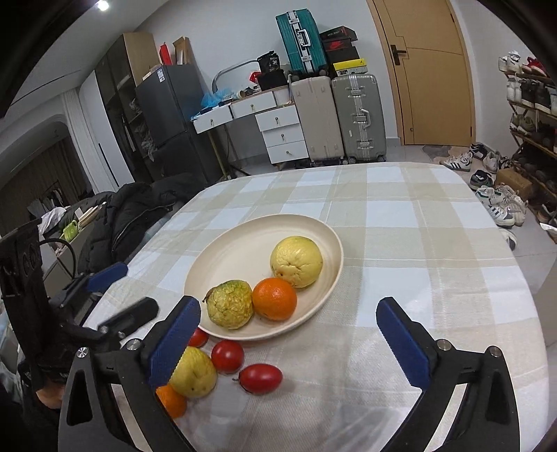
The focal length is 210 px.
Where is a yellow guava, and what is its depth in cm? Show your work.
Pixel: (296, 261)
Edges: (274, 247), (320, 273)
Size in pixels = sqrt((320 - 274)**2 + (273 - 247)**2) = 53 px
Real size ~ 5.7 cm
Depth = focal length * real size / size in pixels = 210 * 5.7 / 53 = 22.6 cm
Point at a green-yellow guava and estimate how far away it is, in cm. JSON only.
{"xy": [230, 304], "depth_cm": 19.7}
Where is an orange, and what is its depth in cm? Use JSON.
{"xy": [171, 400], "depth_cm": 13.4}
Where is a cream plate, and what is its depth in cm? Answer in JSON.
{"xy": [237, 250], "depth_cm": 33.3}
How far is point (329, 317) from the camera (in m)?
0.208
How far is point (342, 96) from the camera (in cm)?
136.3
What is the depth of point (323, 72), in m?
1.319
